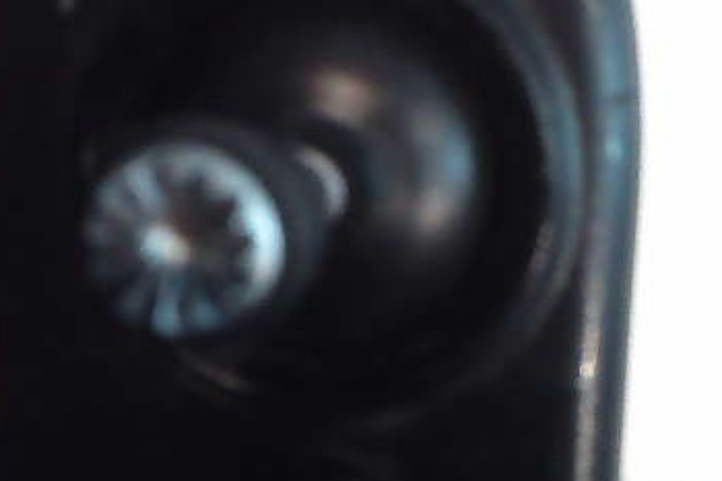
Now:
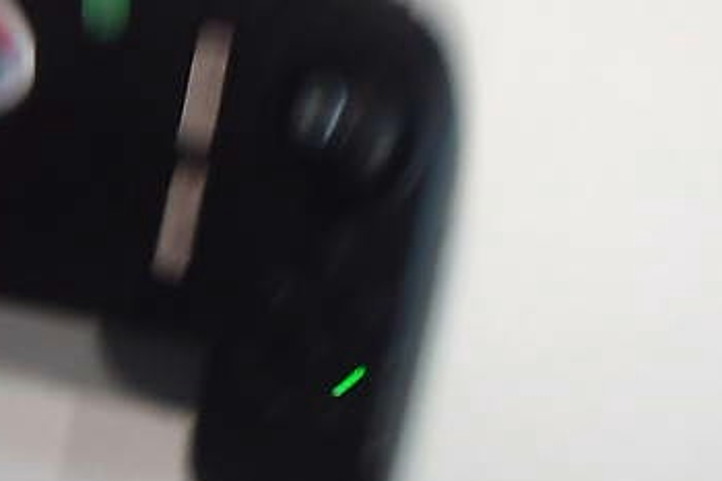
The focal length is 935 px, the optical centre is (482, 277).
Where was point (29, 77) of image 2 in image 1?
out of view
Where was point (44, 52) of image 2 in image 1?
out of view
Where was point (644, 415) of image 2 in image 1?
out of view
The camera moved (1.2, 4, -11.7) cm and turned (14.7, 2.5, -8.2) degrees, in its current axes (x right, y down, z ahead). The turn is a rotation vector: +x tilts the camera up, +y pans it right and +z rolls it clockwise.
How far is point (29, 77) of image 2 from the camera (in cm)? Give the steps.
Same point in image 1: out of view, so can't triangulate
Depth ≈ 19.2 cm
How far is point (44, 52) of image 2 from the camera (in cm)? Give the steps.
Same point in image 1: out of view, so can't triangulate
Depth ≈ 19.1 cm
